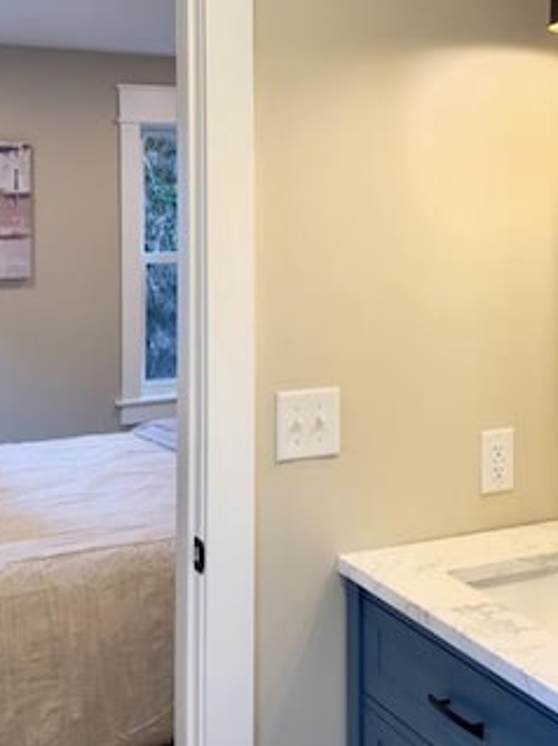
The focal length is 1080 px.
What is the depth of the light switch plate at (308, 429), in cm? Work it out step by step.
Edge pixels: (308, 388), (308, 460)
Real size ≈ 12.7 cm
Apparent size = 460 - 388 = 72 px
Depth = focal length × real size / apparent size = 1080 × 12.7 / 72 = 190.5 cm
